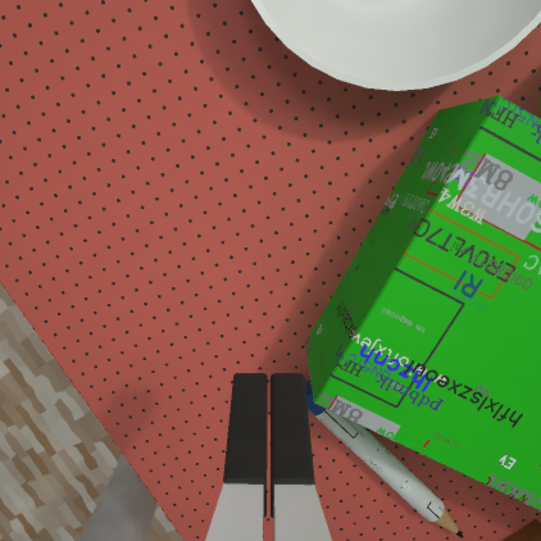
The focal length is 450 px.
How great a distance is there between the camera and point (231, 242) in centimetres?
25.0

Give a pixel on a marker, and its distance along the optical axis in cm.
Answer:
[383,464], 26.9 cm

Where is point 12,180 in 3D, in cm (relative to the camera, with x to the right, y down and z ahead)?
(-14.1, -4.9, 24.2)

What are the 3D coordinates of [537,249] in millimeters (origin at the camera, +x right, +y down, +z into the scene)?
(107, -9, 182)

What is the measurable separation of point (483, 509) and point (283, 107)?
0.905 ft

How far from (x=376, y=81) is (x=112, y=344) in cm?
20.1

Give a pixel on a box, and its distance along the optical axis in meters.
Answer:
[492,314], 0.190 meters

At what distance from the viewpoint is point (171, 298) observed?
0.849 ft

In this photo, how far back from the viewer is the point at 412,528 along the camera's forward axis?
0.298 metres

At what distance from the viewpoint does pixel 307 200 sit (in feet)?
0.799

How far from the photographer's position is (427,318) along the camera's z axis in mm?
191

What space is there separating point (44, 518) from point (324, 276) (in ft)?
4.074

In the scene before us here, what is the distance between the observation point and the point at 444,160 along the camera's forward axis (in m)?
0.190

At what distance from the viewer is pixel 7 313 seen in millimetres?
1006

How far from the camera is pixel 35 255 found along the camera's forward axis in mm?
253
